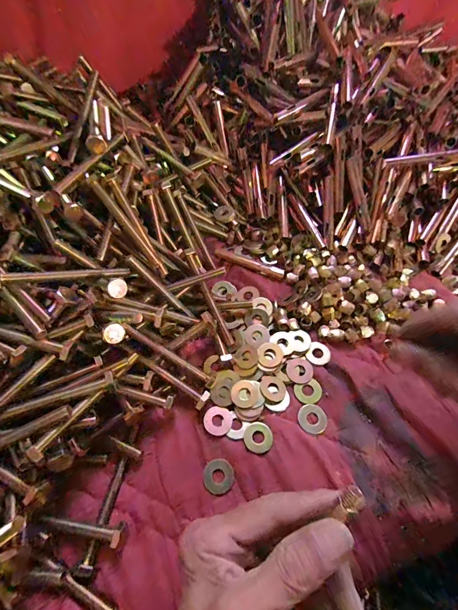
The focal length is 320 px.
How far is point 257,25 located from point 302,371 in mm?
398

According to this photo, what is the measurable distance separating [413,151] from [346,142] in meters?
0.09

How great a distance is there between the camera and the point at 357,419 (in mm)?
276

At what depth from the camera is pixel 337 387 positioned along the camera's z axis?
29.1 centimetres

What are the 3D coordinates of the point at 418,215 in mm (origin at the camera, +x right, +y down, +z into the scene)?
(217, -103, 364)

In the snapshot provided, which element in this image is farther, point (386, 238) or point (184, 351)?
point (386, 238)

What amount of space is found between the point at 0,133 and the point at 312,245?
1.114 feet

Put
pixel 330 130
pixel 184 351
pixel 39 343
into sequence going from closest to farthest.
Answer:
pixel 39 343 → pixel 184 351 → pixel 330 130

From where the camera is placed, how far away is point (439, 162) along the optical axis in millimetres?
359

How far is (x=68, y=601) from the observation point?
220 mm

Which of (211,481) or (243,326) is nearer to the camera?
(211,481)

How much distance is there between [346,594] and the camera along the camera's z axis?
16.3 centimetres

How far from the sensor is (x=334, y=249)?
355mm

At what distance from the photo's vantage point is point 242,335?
31.8cm

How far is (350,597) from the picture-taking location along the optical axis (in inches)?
6.38

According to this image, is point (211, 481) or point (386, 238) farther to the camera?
point (386, 238)

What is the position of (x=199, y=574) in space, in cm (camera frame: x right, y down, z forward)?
(-1.5, 14.2, 16.7)

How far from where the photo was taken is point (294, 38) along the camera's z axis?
1.217 feet

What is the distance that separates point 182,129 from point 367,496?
1.392 feet

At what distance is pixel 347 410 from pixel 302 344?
0.230 ft

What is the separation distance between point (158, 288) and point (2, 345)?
128mm

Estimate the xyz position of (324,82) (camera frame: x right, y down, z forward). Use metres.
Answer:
(0.112, -0.260, 0.372)

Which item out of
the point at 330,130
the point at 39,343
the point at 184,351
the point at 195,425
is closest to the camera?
the point at 39,343
